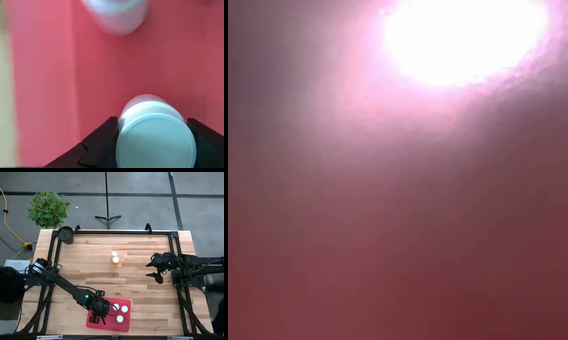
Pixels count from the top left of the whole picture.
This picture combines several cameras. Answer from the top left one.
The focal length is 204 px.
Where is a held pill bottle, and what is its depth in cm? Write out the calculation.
Pixel: (154, 143)
Endpoints: (117, 139), (195, 147)
Size in the image = √((195 − 117)² + (147 − 139)²) = 78 px
Physical size ≈ 3.4 cm
Depth = focal length × physical size ÷ size in the image = 204 × 3.4 ÷ 78 = 8.9 cm
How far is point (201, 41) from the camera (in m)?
0.167
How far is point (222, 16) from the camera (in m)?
0.167
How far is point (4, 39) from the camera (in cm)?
16.4
